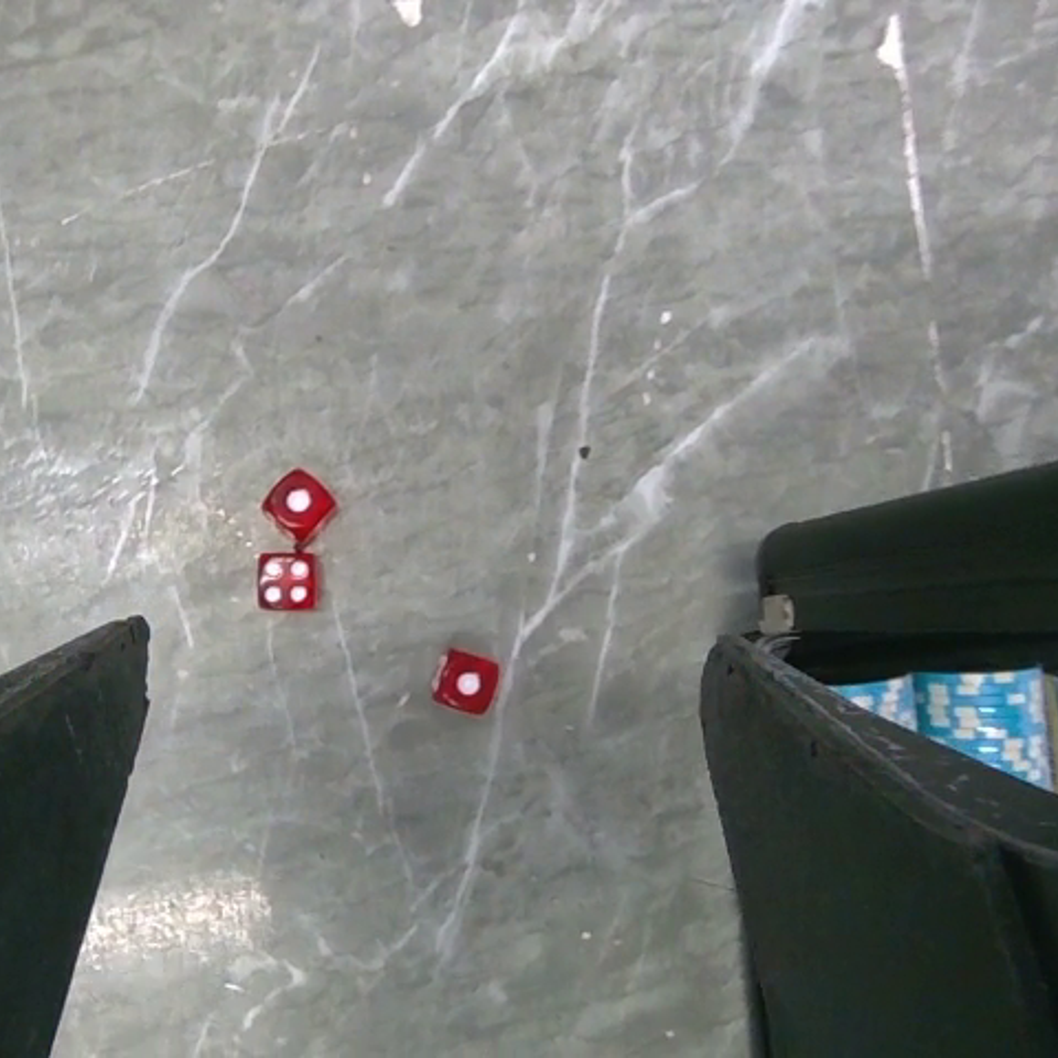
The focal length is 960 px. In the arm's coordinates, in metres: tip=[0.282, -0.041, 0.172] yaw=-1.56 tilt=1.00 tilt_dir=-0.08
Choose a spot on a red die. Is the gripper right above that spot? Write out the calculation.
Red die: at (466, 682)
Where the gripper would land: (367, 640)
Gap right in the image ~ 0.030 m
Gap up in the image ~ -0.012 m
Image right, in the arm's axes = (cos(yaw), sin(yaw)) = (cos(-1.56), sin(-1.56)) = (0.011, -1.000)
Image up, in the arm's axes = (-sin(yaw), cos(yaw)) = (1.000, 0.011)
Move = gap right * image right + gap up * image up = 0.030 * (0.011, -1.000) + (-0.012) * (1.000, 0.011) = (-0.012, -0.030) m
New position = tip + move = (0.282, -0.041) + (-0.012, -0.030) = (0.270, -0.071) m
Distance to move = sqrt((-0.012)**2 + (-0.030)**2) = 0.032 m
Lined up (within 0.02 m)? 0.032 >= 0.02, so no
